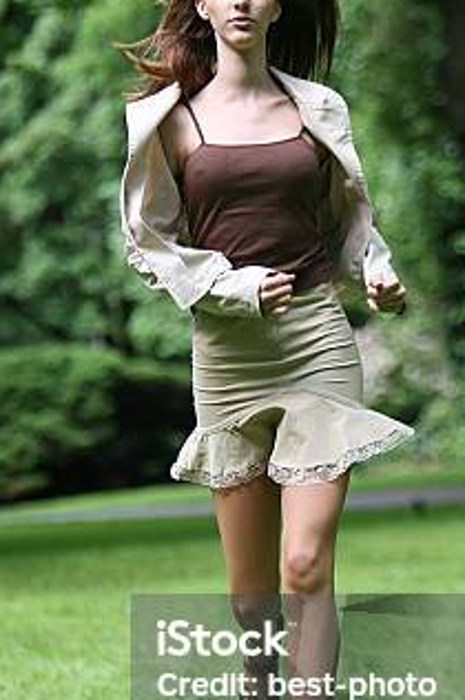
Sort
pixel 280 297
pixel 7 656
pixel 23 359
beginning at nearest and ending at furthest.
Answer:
pixel 280 297 < pixel 7 656 < pixel 23 359

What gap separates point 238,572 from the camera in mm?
6141

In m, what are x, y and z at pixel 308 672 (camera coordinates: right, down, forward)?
(0.21, 0.87, 5.90)

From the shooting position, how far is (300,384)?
5.90 meters

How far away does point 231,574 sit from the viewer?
617 cm

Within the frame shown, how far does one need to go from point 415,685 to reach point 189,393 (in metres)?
23.5

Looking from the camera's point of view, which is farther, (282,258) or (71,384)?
(71,384)

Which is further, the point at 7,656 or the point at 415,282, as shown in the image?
the point at 415,282

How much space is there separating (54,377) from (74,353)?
2.61 feet

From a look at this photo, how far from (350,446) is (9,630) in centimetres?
557

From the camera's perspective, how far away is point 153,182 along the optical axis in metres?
5.88

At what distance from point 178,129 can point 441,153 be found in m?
18.7

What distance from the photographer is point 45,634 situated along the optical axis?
425 inches

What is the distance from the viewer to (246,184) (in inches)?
232

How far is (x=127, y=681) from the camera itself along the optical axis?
9033 millimetres

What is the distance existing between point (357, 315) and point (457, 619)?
2718 cm

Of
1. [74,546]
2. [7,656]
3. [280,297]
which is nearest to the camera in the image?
[280,297]

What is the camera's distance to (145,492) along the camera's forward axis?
3046 cm

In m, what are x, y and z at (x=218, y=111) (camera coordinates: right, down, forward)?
(-0.04, -0.65, 5.98)

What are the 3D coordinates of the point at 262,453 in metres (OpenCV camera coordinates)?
(0.08, 0.28, 6.03)

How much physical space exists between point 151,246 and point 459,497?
62.5ft

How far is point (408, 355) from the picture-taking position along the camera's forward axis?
30797mm

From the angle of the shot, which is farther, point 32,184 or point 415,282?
point 32,184
